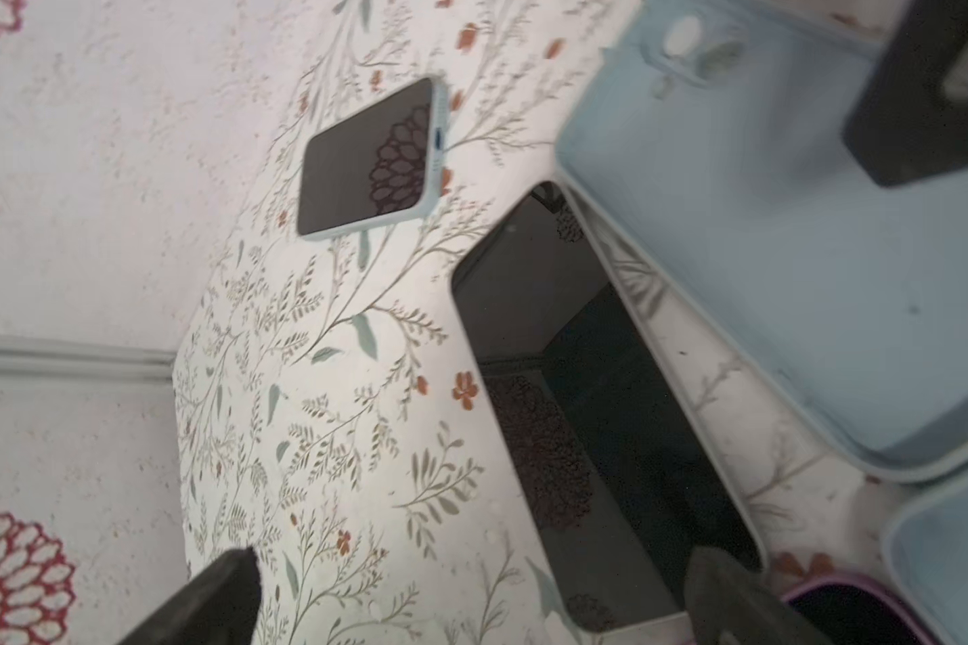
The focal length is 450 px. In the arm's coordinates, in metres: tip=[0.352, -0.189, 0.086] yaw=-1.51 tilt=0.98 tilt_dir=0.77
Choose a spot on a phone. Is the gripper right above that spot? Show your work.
Phone: at (373, 162)
Going straight down, the gripper lands at: (632, 518)
Gap right in the picture ≈ -0.147 m
Gap up in the picture ≈ 0.174 m
Picture right, in the arm's axes = (cos(yaw), sin(yaw)) = (cos(-1.51), sin(-1.51)) = (0.061, -0.998)
Picture up, in the arm's axes = (-sin(yaw), cos(yaw)) = (0.998, 0.061)
Move = gap right × picture right + gap up × picture up = -0.147 × (0.061, -0.998) + 0.174 × (0.998, 0.061) = (0.165, 0.157) m
Target = tip + move = (0.352, -0.189) + (0.165, 0.157) = (0.517, -0.032) m
Distance to move = √(0.165² + 0.157²) = 0.228 m
Lined up (within 0.02 m)? 0.228 ≥ 0.02, so no
